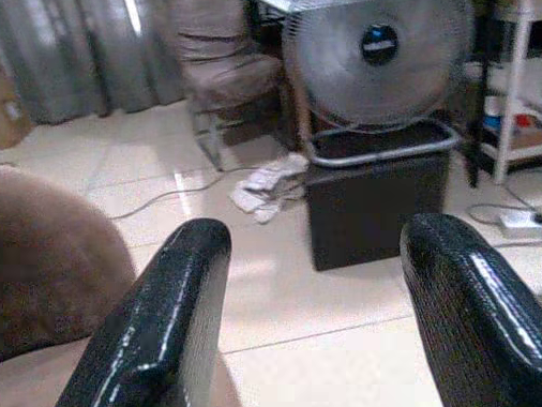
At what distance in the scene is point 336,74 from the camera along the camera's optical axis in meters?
1.05

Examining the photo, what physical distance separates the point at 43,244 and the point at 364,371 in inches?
27.61

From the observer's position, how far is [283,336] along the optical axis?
108.4 cm

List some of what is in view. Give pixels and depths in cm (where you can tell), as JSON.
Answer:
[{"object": "fan", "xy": [379, 46], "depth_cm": 98.9}, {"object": "black box", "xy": [379, 201]}]

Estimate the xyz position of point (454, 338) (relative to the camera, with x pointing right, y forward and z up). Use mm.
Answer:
(31, 74, -23)

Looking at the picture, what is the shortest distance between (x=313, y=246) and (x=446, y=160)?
0.41 metres

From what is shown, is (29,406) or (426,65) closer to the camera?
(29,406)

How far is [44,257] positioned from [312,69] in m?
0.72

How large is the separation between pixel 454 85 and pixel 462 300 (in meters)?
1.11

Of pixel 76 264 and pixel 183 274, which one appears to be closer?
pixel 183 274

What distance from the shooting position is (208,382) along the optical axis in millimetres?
79

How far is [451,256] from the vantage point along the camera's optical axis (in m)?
0.08

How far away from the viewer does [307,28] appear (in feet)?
3.39

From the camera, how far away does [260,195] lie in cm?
158.6

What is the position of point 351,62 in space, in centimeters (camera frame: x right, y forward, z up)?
(19.0, 102.5, 33.1)

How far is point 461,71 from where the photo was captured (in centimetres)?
103.4

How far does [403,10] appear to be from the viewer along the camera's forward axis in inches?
38.56
